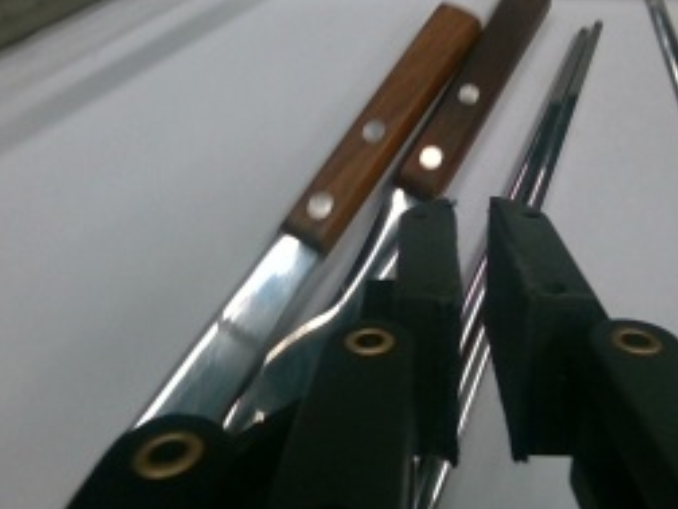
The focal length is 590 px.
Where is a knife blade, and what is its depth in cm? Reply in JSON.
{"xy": [200, 389], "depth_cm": 12.5}
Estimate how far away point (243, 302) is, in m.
0.137
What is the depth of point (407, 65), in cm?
17.4
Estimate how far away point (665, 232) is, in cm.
16.7
